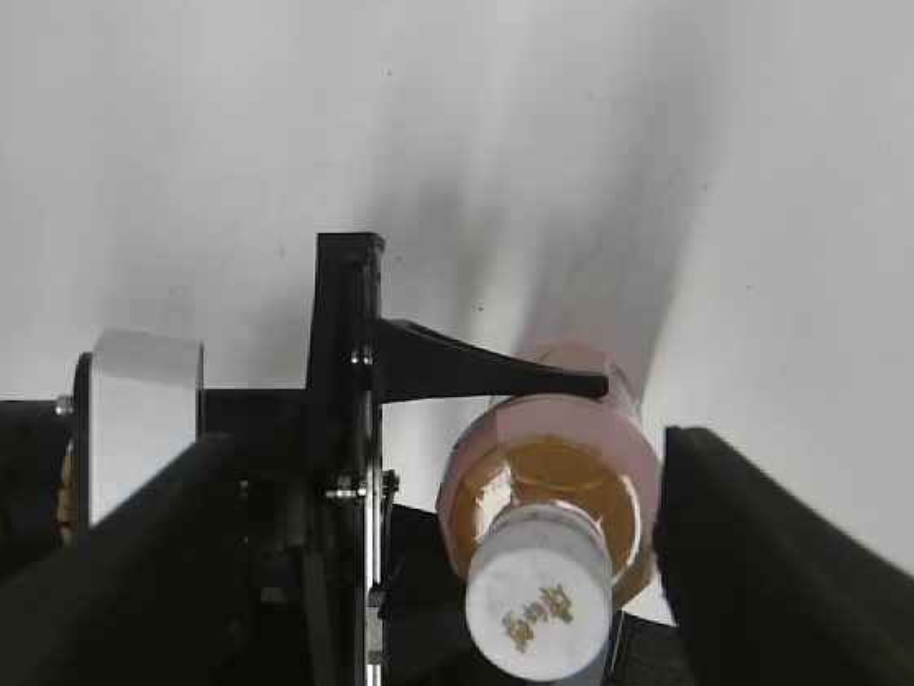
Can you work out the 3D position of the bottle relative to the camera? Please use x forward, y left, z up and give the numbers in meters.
(0.185, -0.020, -0.042)
